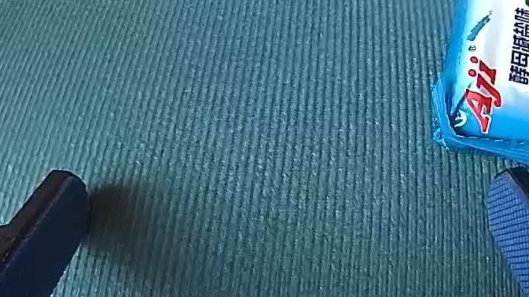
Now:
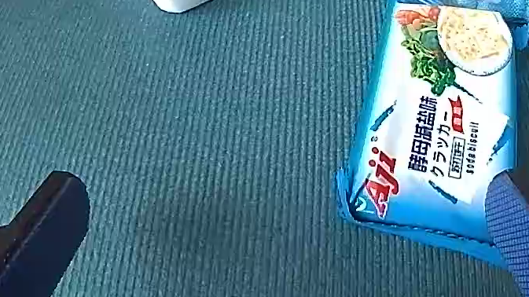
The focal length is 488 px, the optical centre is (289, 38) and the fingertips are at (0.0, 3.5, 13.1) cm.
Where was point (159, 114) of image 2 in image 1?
[235, 41]
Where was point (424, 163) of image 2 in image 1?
[526, 75]
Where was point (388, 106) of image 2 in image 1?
[483, 15]
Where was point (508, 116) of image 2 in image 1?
out of view
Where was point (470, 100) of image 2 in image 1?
out of view
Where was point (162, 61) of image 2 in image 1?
out of view
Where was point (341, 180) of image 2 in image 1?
[439, 94]
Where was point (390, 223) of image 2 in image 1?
[494, 138]
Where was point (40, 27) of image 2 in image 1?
out of view
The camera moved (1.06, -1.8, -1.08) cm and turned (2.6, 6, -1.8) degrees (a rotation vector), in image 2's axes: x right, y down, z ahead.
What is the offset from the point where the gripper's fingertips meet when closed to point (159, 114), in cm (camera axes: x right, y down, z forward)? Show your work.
In image 1: (235, 41)
Lens distortion: small
Without the rotation = (235, 41) rotated by (-2.6, -6, 1.8) degrees = (182, 61)
Shift in y = 61 - 114 = -53 px
Pixels from centre = 61 - 38 = 23 px
Depth = (focal length * move down - pixels from centre * move ahead) / shift = (488 * (-1.8) - 23 * (-1.08)) / (-53) = (-878.4 - (-24.84)) / (-53) = -853.56 / (-53) = 16.1 cm
Right of the camera = (x - centre x) * depth / focal length = (159 - 289) * 16.1 / 488 = -4.3 cm
Down from the camera = (y - centre y) * depth / focal length = (114 - 38) * 16.1 / 488 = 2.5 cm
From the fingertips = (right, down, depth) - fingertips = (-4.3, 2.5, 16.1) - (0.0, 3.5, 13.1) = (-4.3, -1.0, 3.0) cm
Would closing now pinch that exact spot? no
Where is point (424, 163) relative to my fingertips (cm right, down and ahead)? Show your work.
In image 1: (526, 75)
Lens distortion: noticeable, but triangulation still works here
Without the rotation = (526, 75) rotated by (-2.6, -6, 1.8) degrees = (465, 102)
Shift in y = 102 - 163 = -61 px
Pixels from centre = 102 - 38 = 64 px
Depth = (focal length * move down - pixels from centre * move ahead) / shift = (488 * (-1.8) - 64 * (-1.08)) / (-61) = (-878.4 - (-69.12)) / (-61) = -809.28 / (-61) = 13.3 cm
Right of the camera: about 3.9 cm
Down from the camera: about 3.6 cm
From the fingertips = (right, down, depth) - fingertips = (3.9, 3.6, 13.3) - (0.0, 3.5, 13.1) = (3.9, 0.1, 0.2) cm
Would closing now pinch that exact spot? maybe
